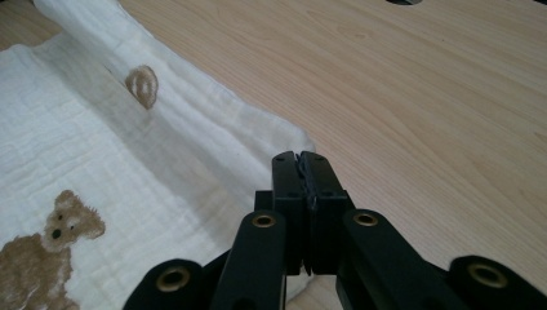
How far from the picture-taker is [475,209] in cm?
16.9

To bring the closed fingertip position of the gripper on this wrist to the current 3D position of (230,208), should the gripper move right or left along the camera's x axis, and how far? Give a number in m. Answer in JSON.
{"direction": "left", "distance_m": 0.034}

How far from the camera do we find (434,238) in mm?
159

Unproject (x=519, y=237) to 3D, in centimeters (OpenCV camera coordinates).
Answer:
(14.1, 4.7, 16.0)

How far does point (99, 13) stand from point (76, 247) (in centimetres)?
13.9

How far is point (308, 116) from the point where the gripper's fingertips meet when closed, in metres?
0.103

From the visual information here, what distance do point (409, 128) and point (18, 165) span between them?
0.877ft

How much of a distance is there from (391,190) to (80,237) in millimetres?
185

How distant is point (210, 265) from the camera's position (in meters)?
0.064

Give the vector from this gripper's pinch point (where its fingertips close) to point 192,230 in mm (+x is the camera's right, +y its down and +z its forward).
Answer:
(-55, 37, 48)

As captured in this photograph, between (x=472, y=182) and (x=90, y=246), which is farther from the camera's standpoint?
(x=472, y=182)

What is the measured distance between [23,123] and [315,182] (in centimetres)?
23.0

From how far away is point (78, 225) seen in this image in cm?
16.1

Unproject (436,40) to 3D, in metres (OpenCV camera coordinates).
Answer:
(0.153, -0.107, 0.261)

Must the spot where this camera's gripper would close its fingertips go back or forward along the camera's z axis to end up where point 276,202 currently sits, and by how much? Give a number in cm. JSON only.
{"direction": "back", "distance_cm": 3.7}

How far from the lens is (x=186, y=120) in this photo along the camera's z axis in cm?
12.7

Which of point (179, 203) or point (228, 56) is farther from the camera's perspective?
point (228, 56)

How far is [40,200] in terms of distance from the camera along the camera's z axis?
0.169 metres

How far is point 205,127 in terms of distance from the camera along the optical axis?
122mm

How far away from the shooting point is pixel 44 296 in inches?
5.53

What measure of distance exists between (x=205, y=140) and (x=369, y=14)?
0.811ft

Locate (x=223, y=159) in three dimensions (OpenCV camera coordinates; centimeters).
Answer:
(-2.1, 0.2, 11.9)

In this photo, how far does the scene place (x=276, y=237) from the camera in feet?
0.209

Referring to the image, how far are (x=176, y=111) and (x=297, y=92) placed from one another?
116mm

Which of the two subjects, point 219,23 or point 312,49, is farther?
point 219,23

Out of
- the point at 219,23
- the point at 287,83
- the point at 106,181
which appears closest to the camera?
the point at 106,181

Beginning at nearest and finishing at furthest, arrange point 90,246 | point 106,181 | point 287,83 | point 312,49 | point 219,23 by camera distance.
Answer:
point 90,246 < point 106,181 < point 287,83 < point 312,49 < point 219,23
